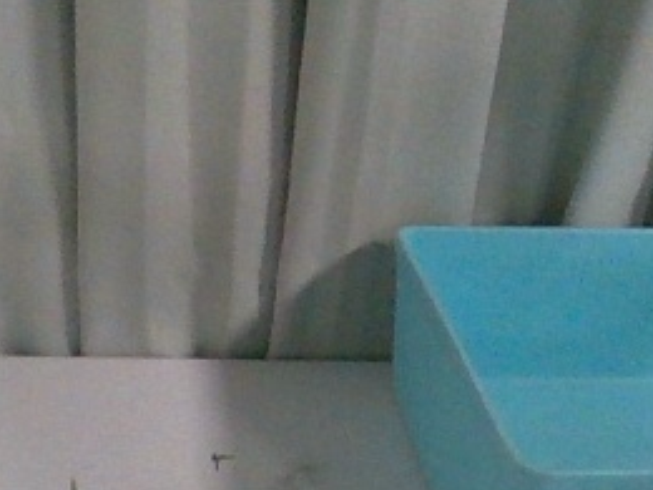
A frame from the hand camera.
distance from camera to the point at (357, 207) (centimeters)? 59.7 centimeters from the camera.
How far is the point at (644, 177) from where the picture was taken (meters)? About 0.629 meters from the camera.
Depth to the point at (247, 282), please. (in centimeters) 62.0 centimeters from the camera.
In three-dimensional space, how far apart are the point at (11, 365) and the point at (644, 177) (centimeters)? Looks like 39.9 centimeters.
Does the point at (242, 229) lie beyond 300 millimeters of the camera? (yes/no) yes
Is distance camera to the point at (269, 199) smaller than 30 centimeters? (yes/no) no
